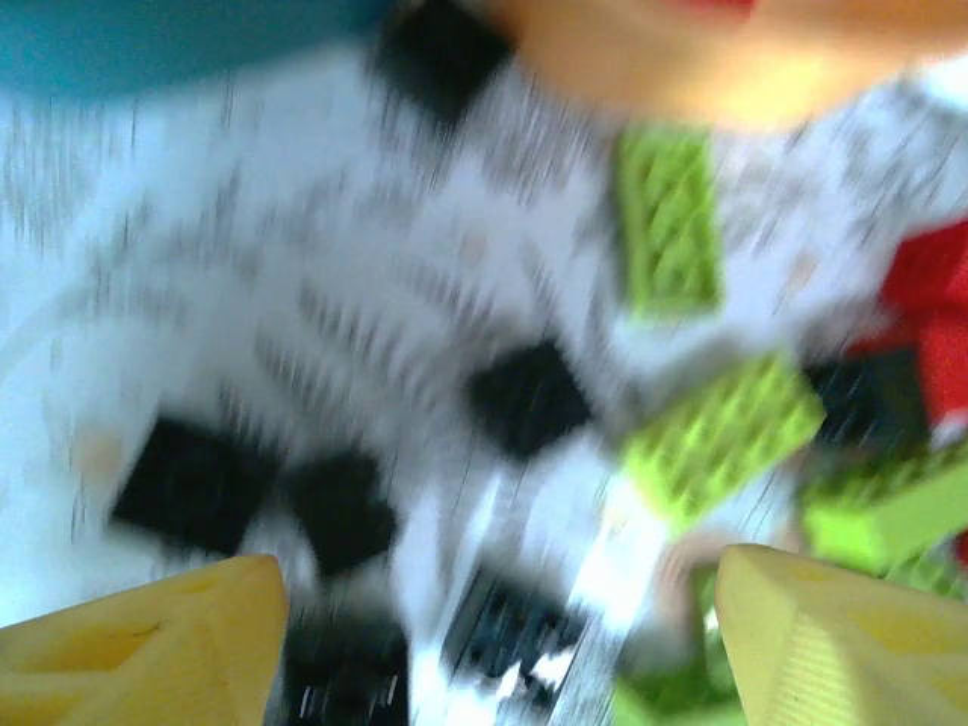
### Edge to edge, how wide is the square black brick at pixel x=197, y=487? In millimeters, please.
approximately 31 mm

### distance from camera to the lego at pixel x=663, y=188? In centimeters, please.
approximately 20.3 cm

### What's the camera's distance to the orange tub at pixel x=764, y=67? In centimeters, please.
approximately 16.2 cm

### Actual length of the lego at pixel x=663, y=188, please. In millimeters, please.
approximately 63 mm

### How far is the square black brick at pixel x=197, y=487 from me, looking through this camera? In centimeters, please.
approximately 14.6 cm

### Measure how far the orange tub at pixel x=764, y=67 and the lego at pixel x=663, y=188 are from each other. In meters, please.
approximately 0.049 m

